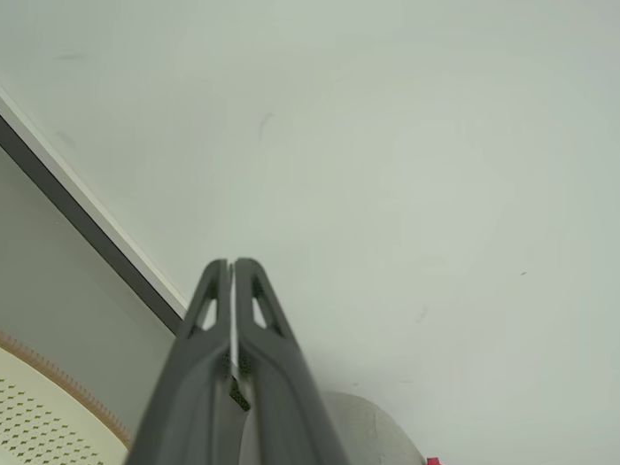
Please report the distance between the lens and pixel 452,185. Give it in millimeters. Maybe 647 mm.
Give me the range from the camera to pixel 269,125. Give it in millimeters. Estimated at 588 mm.
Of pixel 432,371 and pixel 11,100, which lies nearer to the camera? Looks like pixel 11,100.
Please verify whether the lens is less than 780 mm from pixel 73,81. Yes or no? yes
